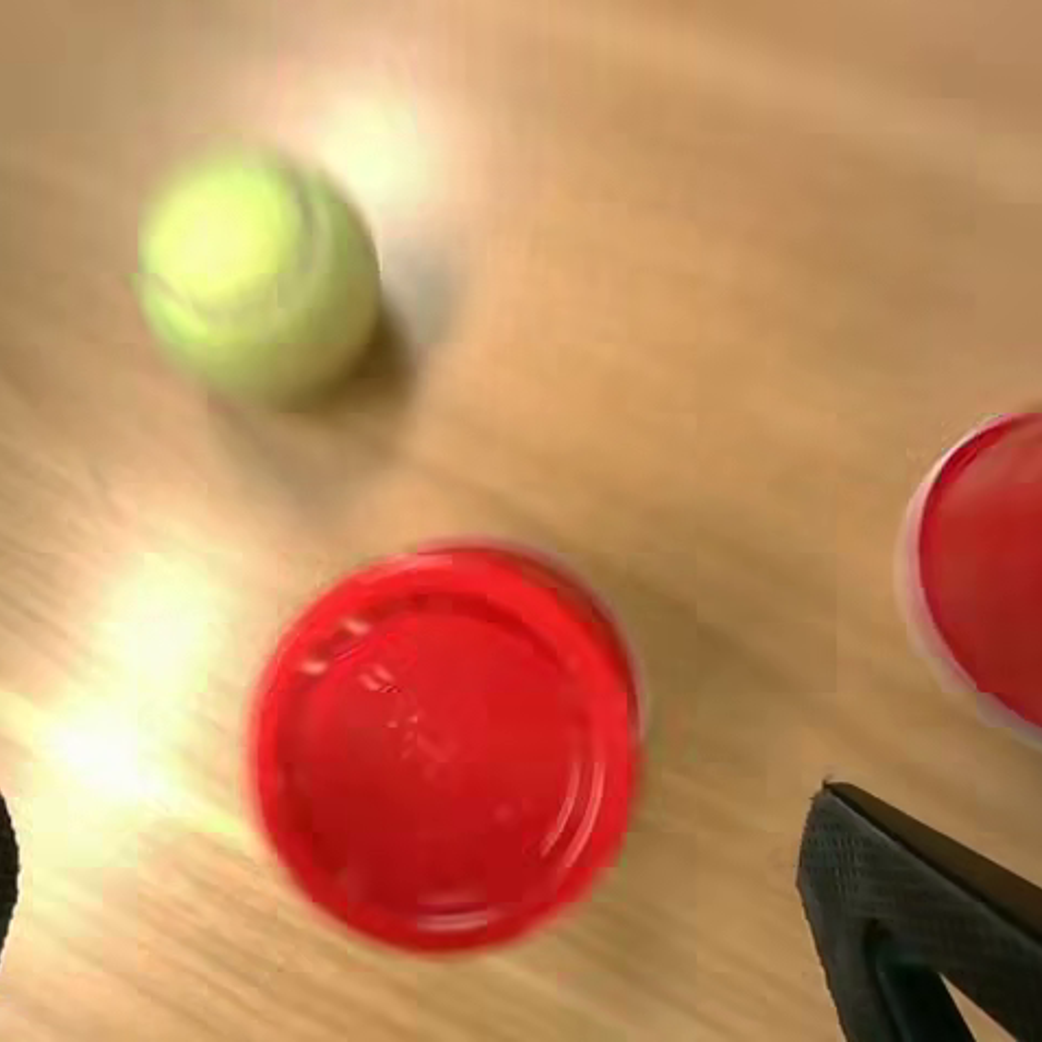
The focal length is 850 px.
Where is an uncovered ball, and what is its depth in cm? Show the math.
Position in the image: (261, 271)
Opposite edges: (246, 401), (270, 151)
Apparent size = √((270 − 246)² + (401 − 151)²) = 251 px
Physical size ≈ 6.3 cm
Distance = focal length × physical size ÷ apparent size = 850 × 6.3 ÷ 251 = 21.3 cm
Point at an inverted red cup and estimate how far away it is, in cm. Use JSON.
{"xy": [444, 748], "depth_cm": 12.9}
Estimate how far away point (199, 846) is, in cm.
24.6
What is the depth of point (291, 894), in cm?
24.0
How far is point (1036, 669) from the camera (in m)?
0.20
